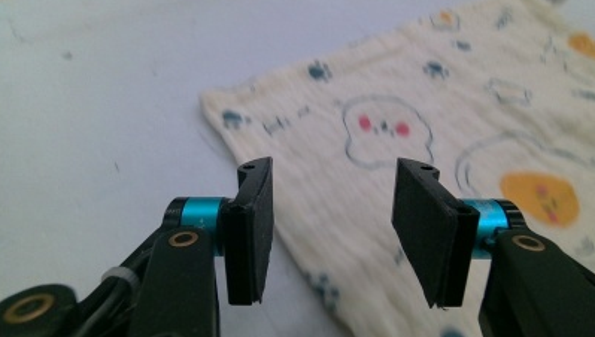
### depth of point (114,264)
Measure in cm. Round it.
13

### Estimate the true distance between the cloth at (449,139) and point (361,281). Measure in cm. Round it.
10

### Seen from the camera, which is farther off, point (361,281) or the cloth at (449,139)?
cloth at (449,139)

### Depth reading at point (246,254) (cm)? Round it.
7

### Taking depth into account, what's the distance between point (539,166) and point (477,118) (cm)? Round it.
4

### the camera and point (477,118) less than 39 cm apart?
Yes

